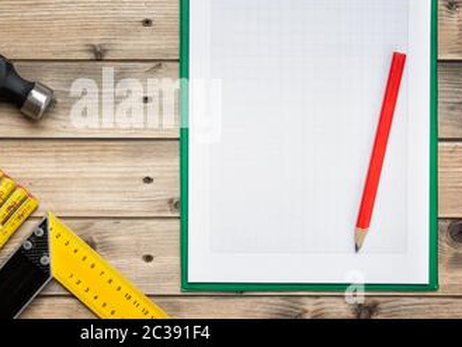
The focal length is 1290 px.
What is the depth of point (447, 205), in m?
1.12
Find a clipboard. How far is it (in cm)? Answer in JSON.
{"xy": [188, 51], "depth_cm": 111.6}
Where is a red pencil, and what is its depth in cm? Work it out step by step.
Pixel: (379, 149)
Endpoints: (357, 250), (399, 52)
Size in pixels = √((399 - 357)² + (250 - 52)²) = 202 px
Actual size ≈ 17.3 cm
Depth = focal length × actual size / size in pixels = 1290 × 17.3 / 202 = 110.5 cm
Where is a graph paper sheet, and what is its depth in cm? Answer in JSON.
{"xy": [305, 115], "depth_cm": 111.4}
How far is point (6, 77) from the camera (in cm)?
109.5
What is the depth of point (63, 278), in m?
1.12
